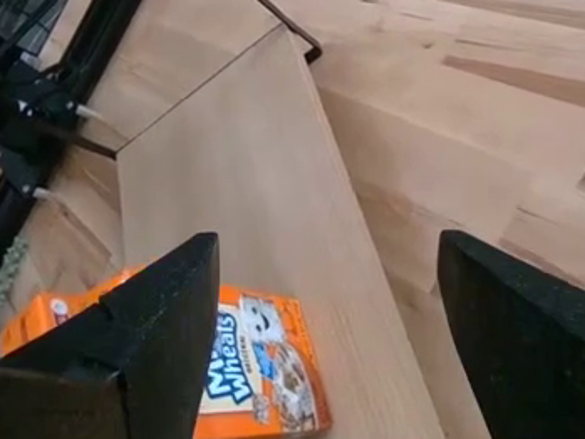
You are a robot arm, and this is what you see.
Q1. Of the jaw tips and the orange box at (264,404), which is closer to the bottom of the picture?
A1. the orange box at (264,404)

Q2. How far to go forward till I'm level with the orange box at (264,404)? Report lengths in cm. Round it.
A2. 10

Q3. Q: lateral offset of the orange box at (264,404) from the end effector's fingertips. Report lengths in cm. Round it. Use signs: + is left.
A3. 2

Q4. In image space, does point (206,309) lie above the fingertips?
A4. no

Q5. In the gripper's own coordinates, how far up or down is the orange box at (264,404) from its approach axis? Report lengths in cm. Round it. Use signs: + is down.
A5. 14

